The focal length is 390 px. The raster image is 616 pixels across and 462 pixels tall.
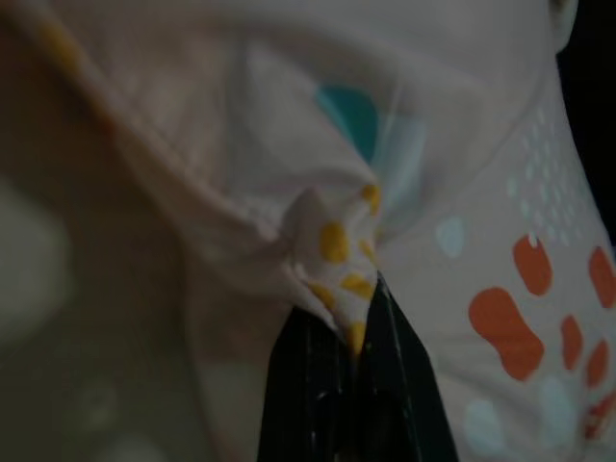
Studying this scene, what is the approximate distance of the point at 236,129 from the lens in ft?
0.251

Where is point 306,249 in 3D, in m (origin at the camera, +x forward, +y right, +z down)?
(0.077, -0.001, 0.004)

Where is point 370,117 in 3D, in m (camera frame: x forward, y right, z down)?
(0.093, 0.014, -0.027)

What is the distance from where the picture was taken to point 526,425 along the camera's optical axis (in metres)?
0.136

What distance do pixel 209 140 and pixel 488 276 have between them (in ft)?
0.360

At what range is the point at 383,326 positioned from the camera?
2.91 inches

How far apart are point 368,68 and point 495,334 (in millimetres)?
101

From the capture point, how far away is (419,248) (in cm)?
12.1

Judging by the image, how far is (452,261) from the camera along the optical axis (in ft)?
0.425

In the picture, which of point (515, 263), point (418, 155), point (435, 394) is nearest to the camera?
point (435, 394)

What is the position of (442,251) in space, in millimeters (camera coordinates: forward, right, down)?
(127, 42, 7)

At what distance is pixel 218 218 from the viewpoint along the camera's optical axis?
0.258 feet

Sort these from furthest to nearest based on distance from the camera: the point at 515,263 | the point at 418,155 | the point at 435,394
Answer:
the point at 515,263
the point at 418,155
the point at 435,394

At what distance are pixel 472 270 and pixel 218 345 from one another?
0.087m

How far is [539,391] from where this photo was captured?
0.471ft

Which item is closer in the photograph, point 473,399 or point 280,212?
point 280,212

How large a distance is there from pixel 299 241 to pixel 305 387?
0.027 meters

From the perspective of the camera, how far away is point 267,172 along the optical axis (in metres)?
0.078

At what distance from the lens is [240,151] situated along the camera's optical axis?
7.7 centimetres

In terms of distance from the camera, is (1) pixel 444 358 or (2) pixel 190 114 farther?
(1) pixel 444 358

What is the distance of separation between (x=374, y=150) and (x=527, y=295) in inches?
3.89

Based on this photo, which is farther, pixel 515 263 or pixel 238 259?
pixel 515 263

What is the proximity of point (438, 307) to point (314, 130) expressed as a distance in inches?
2.98
